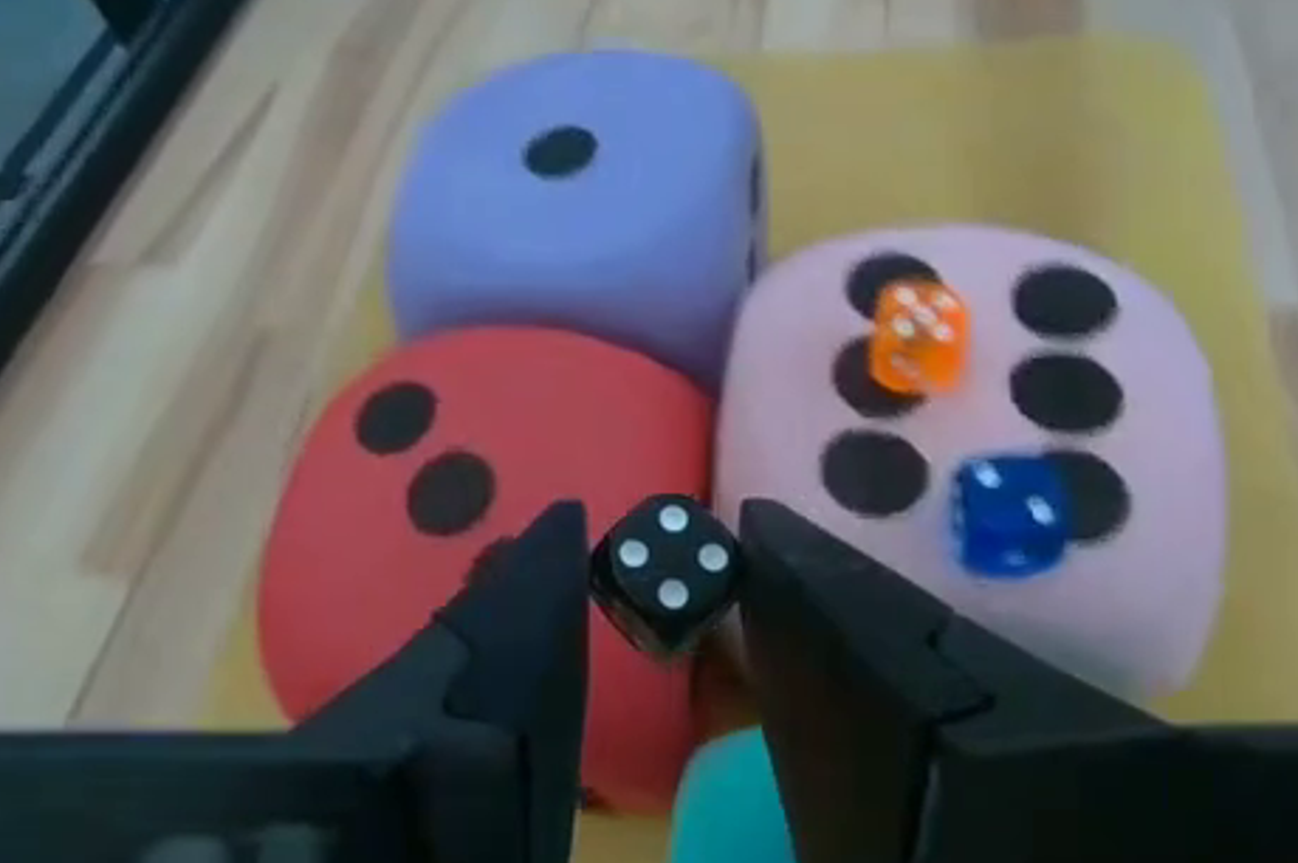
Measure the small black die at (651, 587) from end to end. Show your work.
Real size ≈ 1.6 cm
Edges: (616, 623), (716, 523)
Size in pixels = sqrt((716 - 616)^2 + (623 - 523)^2) = 141 px
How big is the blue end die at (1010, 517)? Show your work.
Real size ≈ 1.7 cm
Edges: (1010, 455), (1010, 576)
Size in pixels = 576 - 455 = 121 px
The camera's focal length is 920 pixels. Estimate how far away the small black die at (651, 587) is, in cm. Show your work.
Distance = focal length * real size / size in pixels = 920 * 1.6 / 141 = 10.4 cm
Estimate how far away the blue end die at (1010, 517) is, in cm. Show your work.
Distance = focal length * real size / size in pixels = 920 * 1.7 / 121 = 12.9 cm
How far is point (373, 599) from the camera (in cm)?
15.3
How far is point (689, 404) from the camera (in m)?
0.17
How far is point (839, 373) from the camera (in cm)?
15.8
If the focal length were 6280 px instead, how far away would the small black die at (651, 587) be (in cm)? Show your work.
Distance = focal length * real size / size in pixels = 6280 * 1.6 / 141 = 71.3 cm
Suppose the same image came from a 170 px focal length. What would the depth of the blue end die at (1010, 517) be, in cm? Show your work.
Distance = focal length * real size / size in pixels = 170 * 1.7 / 121 = 2.4 cm
